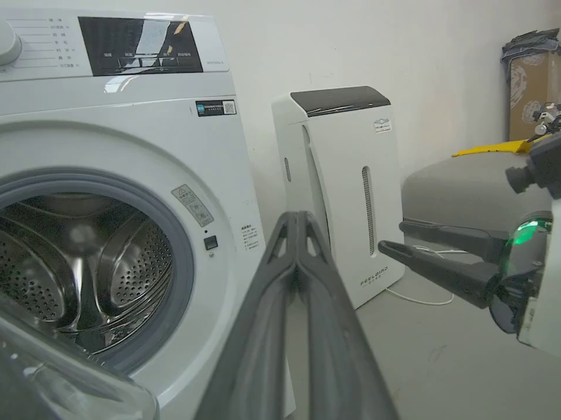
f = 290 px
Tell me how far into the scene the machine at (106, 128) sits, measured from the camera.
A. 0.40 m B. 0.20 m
A
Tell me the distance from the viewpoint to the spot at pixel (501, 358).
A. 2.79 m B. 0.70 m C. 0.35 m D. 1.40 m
B
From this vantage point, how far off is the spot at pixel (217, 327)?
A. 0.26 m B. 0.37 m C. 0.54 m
C
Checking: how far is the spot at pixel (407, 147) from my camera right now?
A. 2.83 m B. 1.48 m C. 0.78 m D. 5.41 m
B
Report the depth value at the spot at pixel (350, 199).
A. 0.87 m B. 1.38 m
A
